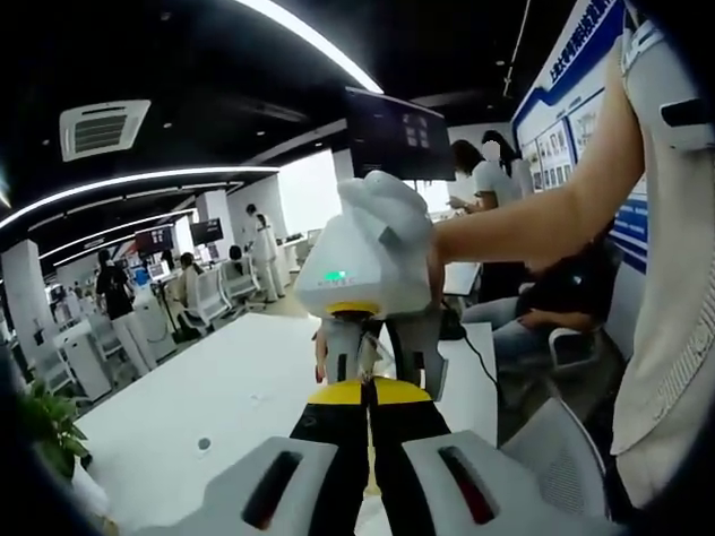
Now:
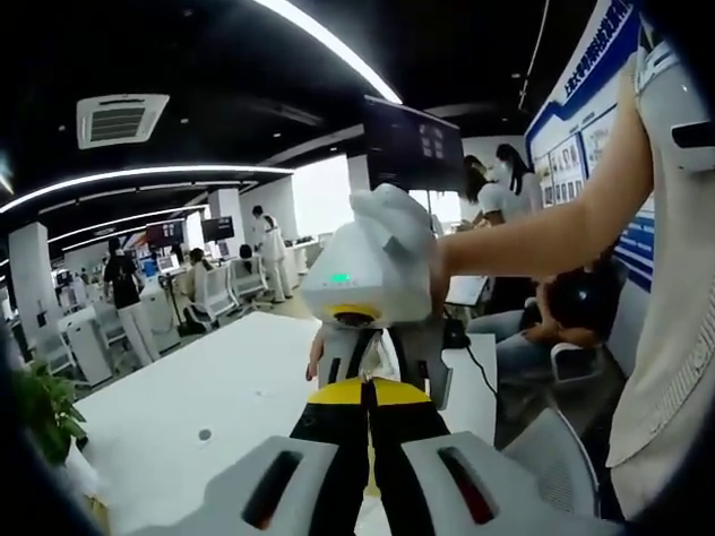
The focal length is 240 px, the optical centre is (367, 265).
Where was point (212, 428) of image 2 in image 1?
[211, 436]
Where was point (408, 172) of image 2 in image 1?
[394, 163]
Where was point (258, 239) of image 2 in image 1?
[248, 239]
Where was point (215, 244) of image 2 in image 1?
[205, 247]
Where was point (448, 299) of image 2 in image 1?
[445, 288]
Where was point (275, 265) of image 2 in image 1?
[267, 264]
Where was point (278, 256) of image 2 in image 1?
[270, 255]
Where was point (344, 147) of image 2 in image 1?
[329, 142]
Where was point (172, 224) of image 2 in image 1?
[161, 230]
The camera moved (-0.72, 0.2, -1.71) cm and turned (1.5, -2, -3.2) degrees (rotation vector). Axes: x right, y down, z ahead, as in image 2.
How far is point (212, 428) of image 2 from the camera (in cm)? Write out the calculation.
Match in image 1: (211, 436)
Lens distortion: too large to triangulate
Depth ≈ 40.0 cm
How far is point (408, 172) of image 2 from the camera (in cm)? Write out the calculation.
Match in image 1: (394, 163)
Lens distortion: too large to triangulate
Depth ≈ 83.0 cm
